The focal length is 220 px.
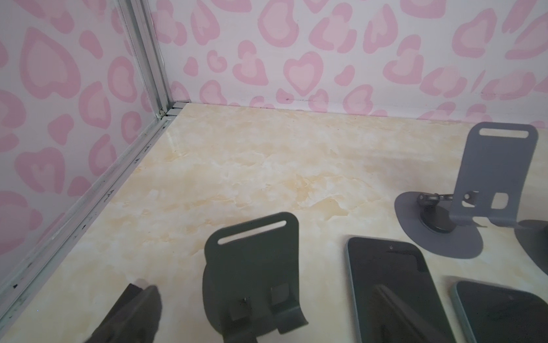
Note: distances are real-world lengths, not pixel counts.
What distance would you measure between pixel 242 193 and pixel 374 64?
0.325m

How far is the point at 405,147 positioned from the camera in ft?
1.165

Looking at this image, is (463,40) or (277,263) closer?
(277,263)

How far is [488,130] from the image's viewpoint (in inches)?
7.47

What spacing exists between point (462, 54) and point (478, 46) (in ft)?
0.068

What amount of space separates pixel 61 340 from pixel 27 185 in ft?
0.613

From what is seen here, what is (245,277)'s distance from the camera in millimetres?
136

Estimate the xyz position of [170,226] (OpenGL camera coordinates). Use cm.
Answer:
(-11.4, -5.6, -23.6)

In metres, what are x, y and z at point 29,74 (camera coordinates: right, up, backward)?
(-0.280, 0.104, -0.238)

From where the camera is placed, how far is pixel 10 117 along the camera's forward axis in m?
0.224

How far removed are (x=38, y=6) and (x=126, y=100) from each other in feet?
0.511

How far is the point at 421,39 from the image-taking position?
374 mm

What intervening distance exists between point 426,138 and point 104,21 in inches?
21.26

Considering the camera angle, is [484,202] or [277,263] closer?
[277,263]

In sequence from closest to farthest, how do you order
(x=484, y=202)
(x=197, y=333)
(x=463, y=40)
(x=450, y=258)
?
(x=197, y=333) < (x=484, y=202) < (x=450, y=258) < (x=463, y=40)

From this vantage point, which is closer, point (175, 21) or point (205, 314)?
point (205, 314)

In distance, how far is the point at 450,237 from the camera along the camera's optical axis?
0.242 metres

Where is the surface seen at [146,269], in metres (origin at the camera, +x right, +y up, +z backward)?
(-0.121, -0.086, -0.201)

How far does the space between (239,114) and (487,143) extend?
33.6cm

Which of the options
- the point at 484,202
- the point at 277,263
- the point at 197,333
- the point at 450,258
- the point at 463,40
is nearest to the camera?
the point at 277,263

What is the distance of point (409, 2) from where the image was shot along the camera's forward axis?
346mm

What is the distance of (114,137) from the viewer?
14.41 inches

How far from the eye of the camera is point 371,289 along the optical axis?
0.191 metres
